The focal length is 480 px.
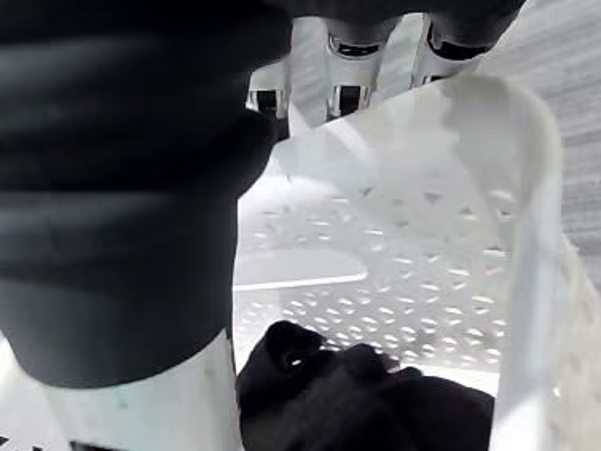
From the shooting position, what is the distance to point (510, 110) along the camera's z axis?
0.12m

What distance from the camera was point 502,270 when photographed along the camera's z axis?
157 mm

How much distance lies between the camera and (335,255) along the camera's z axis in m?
0.19

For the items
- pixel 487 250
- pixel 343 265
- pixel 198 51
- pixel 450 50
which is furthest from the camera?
pixel 343 265

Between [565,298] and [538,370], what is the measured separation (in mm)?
17

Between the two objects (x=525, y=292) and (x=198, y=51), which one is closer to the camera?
(x=198, y=51)

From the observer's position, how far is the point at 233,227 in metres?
0.06

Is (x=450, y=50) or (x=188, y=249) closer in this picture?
(x=188, y=249)

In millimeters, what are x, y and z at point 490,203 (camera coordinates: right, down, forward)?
(53, -6, 137)

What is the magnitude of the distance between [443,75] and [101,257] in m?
0.11

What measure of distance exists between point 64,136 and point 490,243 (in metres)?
0.13

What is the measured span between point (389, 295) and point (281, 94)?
9.4cm

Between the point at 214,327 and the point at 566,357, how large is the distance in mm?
64

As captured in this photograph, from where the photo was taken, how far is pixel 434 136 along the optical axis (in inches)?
5.00

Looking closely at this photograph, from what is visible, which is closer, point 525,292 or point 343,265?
point 525,292

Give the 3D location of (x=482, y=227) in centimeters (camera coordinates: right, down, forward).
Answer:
(5.4, 0.1, 14.5)

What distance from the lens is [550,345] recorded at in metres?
0.08

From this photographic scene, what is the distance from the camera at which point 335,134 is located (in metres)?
0.14

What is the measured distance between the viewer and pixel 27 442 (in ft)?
0.73

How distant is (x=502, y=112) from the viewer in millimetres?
116

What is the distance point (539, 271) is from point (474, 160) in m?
0.05

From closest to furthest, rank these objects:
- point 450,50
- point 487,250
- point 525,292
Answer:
point 525,292
point 450,50
point 487,250

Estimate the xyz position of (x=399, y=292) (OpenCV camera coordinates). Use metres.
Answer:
(0.038, 0.026, 0.187)
